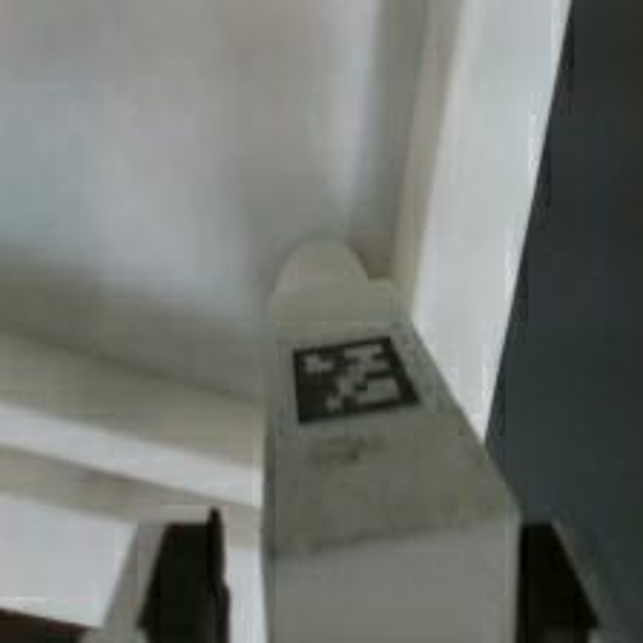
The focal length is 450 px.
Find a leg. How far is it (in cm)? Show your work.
Pixel: (360, 432)
Opposite edges: (268, 440), (477, 440)
Apparent size = 477 - 268 = 209 px
Physical size ≈ 3.2 cm
Depth = focal length × physical size / apparent size = 450 × 3.2 / 209 = 6.9 cm
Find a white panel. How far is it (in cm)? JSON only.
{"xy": [159, 202], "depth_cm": 13.2}
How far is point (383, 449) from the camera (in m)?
0.069
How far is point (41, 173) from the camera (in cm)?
12.7
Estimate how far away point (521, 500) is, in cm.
16.9
